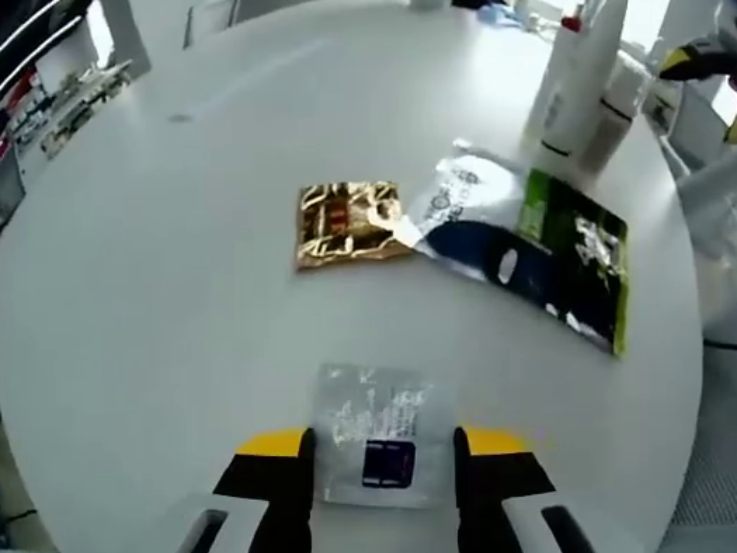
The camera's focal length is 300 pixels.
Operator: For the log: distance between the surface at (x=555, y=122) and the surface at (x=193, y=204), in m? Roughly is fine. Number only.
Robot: 0.26
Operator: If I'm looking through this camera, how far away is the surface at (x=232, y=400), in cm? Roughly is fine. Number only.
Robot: 13
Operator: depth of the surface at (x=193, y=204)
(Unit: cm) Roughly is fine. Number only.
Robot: 19
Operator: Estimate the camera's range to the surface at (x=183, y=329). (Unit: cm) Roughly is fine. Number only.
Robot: 14
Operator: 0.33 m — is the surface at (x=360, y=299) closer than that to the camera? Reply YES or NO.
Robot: YES
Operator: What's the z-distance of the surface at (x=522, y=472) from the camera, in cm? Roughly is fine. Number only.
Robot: 6
